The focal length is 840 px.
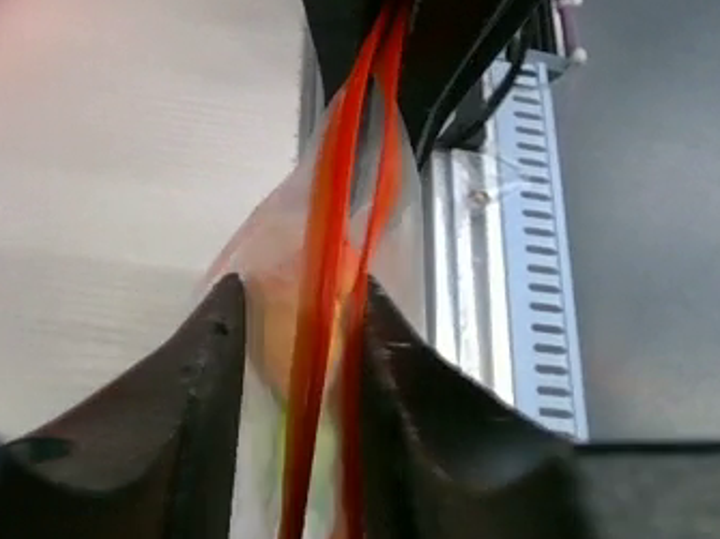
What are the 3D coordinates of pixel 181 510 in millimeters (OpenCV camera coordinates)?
(-16, 22, 77)

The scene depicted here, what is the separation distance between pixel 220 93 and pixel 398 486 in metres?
0.390

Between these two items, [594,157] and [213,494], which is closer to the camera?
[213,494]

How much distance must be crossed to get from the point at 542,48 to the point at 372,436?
0.459 metres

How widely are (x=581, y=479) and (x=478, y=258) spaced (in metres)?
0.421

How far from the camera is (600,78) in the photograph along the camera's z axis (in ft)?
1.766

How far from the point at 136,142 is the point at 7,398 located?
0.142 m

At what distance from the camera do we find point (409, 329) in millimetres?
121

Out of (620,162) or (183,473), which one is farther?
(620,162)

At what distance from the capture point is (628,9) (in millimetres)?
572

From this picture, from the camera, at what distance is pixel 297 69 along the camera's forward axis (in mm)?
473

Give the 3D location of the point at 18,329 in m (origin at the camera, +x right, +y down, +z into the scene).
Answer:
(-0.154, 0.027, 0.372)

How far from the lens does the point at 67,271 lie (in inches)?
15.29

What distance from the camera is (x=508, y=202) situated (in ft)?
1.570

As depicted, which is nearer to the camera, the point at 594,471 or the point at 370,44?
the point at 594,471

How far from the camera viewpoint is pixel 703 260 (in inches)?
19.87

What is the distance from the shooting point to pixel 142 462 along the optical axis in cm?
7.3

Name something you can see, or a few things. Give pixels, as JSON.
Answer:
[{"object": "zipper", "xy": [342, 179]}]
